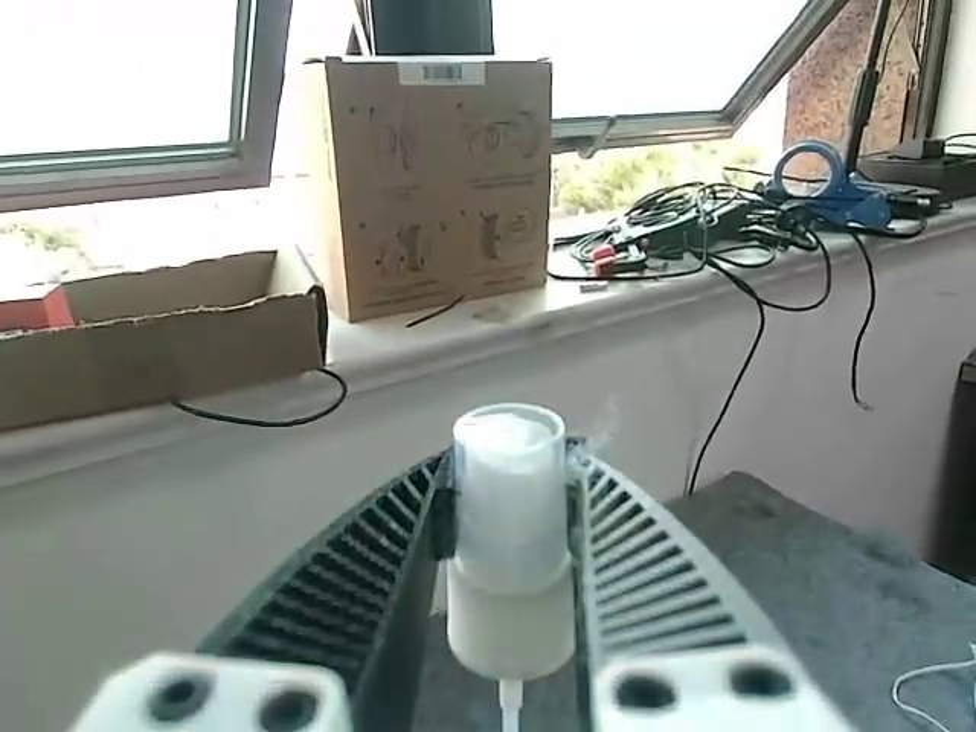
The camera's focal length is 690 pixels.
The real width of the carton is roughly 19.1 cm.
